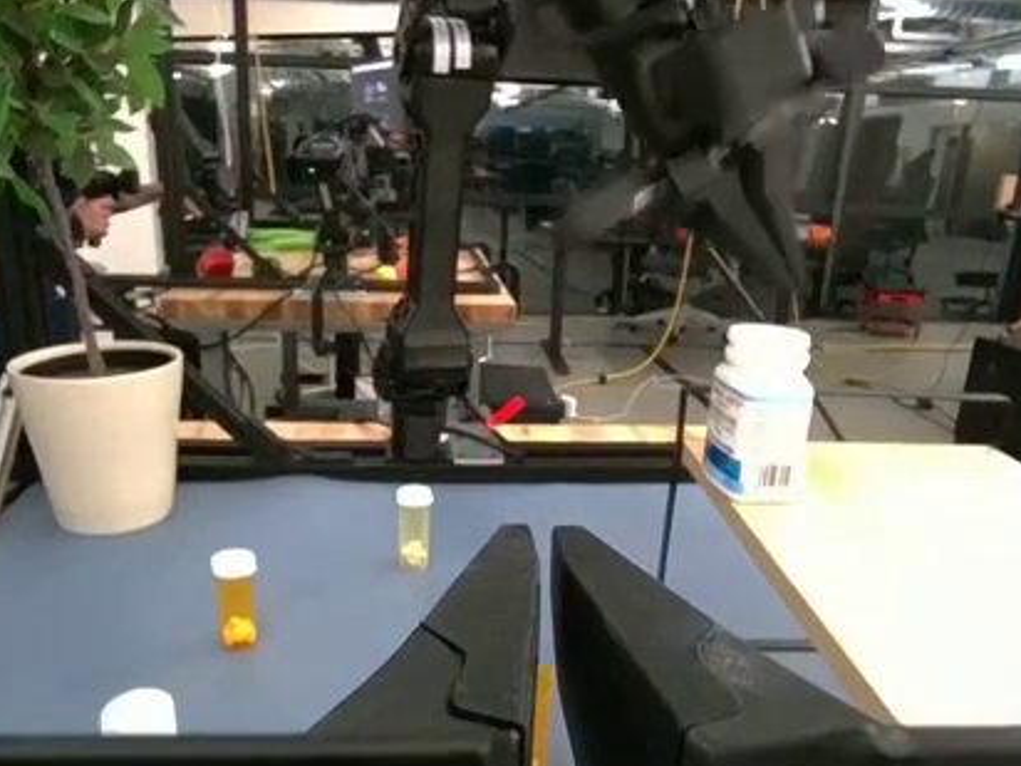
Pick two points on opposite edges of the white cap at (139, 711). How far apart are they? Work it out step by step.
True size ≈ 3.2 cm
Edges: (102, 711), (174, 711)
Size in the image = 174 - 102 = 72 px
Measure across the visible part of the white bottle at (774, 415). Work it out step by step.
True size ≈ 4.9 cm
Edges: (712, 408), (809, 419)
Size in the image = sqrt((809 - 712)^2 + (419 - 408)^2) = 98 px
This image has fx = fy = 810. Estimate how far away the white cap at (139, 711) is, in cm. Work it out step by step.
Distance = focal length * true size / size in the image = 810 * 3.2 / 72 = 36.0 cm
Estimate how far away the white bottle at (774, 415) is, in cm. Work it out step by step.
Distance = focal length * true size / size in the image = 810 * 4.9 / 98 = 40.5 cm
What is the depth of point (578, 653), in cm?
8.7
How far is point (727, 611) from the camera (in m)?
0.577
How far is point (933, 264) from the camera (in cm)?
447.0
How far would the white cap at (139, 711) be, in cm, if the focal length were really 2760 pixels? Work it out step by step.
Distance = focal length * true size / size in the image = 2760 * 3.2 / 72 = 122.7 cm
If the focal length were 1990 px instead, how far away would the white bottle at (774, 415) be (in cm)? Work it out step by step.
Distance = focal length * true size / size in the image = 1990 * 4.9 / 98 = 99.5 cm
